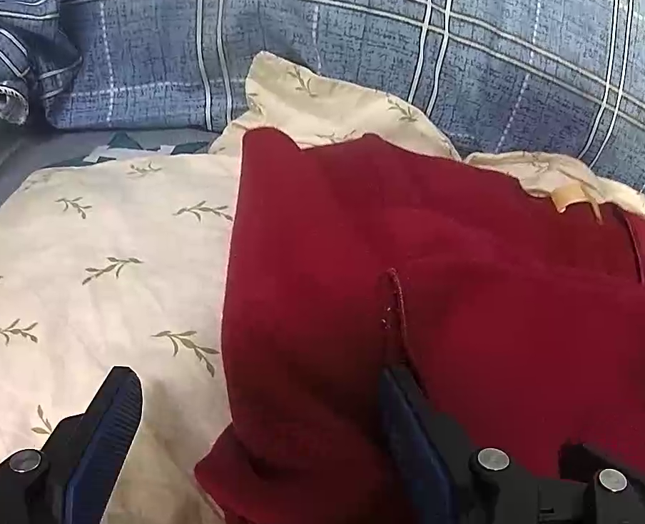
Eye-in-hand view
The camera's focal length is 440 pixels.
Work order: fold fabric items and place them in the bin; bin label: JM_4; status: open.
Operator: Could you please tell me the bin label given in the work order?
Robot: The bin label is JM_4.
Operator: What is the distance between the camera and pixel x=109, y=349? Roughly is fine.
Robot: About 6 inches.
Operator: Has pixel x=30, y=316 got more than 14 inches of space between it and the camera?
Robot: No.
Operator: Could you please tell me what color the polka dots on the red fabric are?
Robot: The red fabric is plain, without polka dots.
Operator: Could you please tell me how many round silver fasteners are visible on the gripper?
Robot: There are three round silver fasteners visible.
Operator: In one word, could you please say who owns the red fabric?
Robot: Unknown
